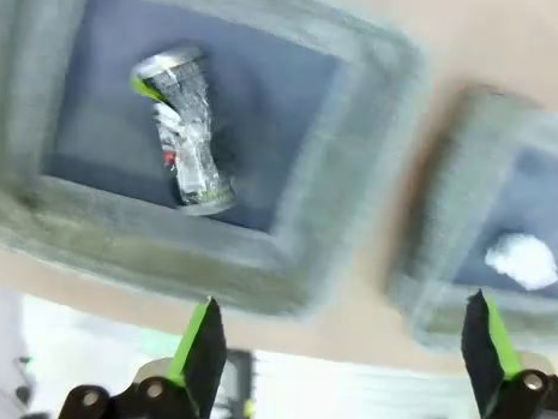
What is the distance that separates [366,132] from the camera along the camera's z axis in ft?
1.002

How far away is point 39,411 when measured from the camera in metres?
0.399

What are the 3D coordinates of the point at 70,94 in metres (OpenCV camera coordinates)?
(-0.167, -0.089, 0.310)

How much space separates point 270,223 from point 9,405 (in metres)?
1.892

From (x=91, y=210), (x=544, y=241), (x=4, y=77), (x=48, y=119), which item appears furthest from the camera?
(x=544, y=241)

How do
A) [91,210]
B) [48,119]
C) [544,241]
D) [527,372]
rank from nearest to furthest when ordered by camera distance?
[527,372] → [48,119] → [91,210] → [544,241]

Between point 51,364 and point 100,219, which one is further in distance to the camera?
point 51,364

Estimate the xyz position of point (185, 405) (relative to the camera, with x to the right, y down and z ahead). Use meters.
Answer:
(-0.022, 0.045, 0.093)

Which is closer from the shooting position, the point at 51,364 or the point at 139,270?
the point at 139,270

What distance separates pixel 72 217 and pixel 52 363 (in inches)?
10.15

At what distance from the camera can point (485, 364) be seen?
0.106 meters

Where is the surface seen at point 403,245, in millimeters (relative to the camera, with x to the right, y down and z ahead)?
(110, 32, 373)

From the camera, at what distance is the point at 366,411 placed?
0.687m

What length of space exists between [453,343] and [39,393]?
0.457 meters

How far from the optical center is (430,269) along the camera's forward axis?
31.2 centimetres

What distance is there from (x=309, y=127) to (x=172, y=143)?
10.6 centimetres

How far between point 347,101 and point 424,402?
0.606m

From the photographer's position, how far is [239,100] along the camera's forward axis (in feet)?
1.054

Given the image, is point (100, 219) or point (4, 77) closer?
point (4, 77)

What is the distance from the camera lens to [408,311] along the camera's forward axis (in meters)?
0.333

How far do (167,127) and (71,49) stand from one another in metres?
0.108

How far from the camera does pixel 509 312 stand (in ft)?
1.371

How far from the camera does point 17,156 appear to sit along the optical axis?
12.39 inches
